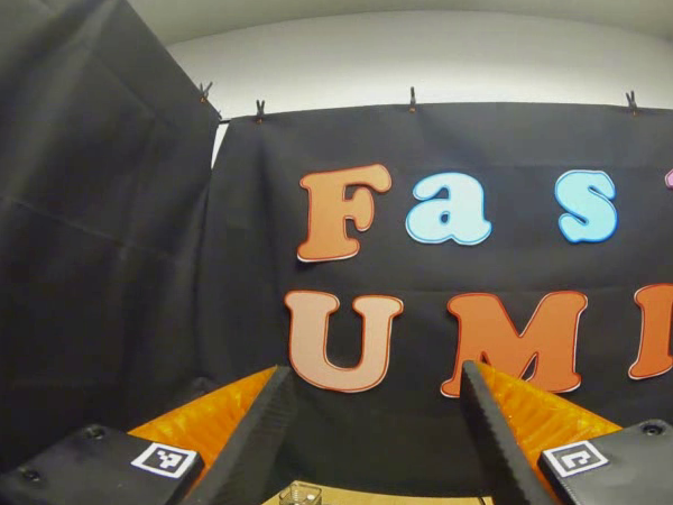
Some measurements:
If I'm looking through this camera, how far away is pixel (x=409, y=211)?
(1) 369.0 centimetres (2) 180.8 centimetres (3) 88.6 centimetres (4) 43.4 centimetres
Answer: (3)
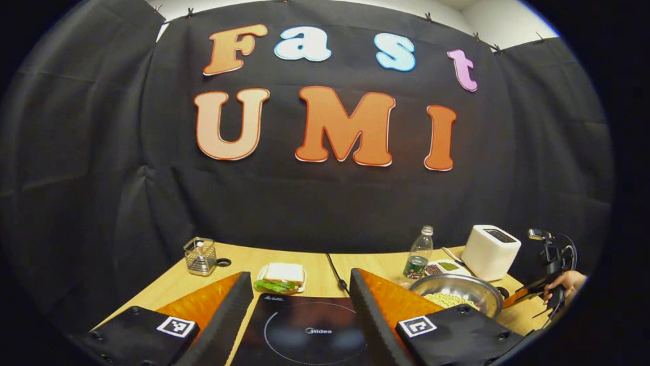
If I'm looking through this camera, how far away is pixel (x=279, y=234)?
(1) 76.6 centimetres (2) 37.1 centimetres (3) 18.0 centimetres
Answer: (1)
